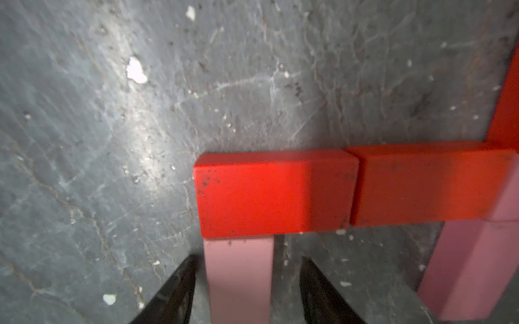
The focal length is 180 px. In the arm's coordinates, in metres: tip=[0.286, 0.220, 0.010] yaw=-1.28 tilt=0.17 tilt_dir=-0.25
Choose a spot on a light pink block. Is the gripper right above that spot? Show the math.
Light pink block: at (238, 280)
Going straight down, the gripper lands at: (251, 265)
Gap right in the picture ≈ -0.007 m
Gap up in the picture ≈ 0.005 m (measured in the arm's xy plane; from this camera angle, the point appears below the landing spot)
Picture right, in the arm's axes = (cos(yaw), sin(yaw)) = (cos(-1.28), sin(-1.28)) = (0.287, -0.958)
Picture up, in the arm's axes = (-sin(yaw), cos(yaw)) = (0.958, 0.287)
Move = gap right * picture right + gap up * picture up = -0.007 * (0.287, -0.958) + 0.005 * (0.958, 0.287) = (0.003, 0.008) m
Goal = tip + move = (0.286, 0.220) + (0.003, 0.008) = (0.289, 0.228) m
Distance to move = sqrt(0.003^2 + 0.008^2) = 0.009 m
Lined up (within 0.02 m)? 0.009 < 0.02, so yes
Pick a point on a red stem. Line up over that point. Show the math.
Red stem: at (275, 193)
Going straight down, the gripper lands at: (251, 265)
Gap right in the picture ≈ 0.007 m
Gap up in the picture ≈ 0.046 m
Picture right, in the arm's axes = (cos(yaw), sin(yaw)) = (cos(-1.28), sin(-1.28)) = (0.287, -0.958)
Picture up, in the arm's axes = (-sin(yaw), cos(yaw)) = (0.958, 0.287)
Move = gap right * picture right + gap up * picture up = 0.007 * (0.287, -0.958) + 0.046 * (0.958, 0.287) = (0.046, 0.006) m
Goal = tip + move = (0.286, 0.220) + (0.046, 0.006) = (0.332, 0.226) m
Distance to move = sqrt(0.046^2 + 0.006^2) = 0.046 m
Already lined up (within 0.02 m)? 0.046 >= 0.02, so no
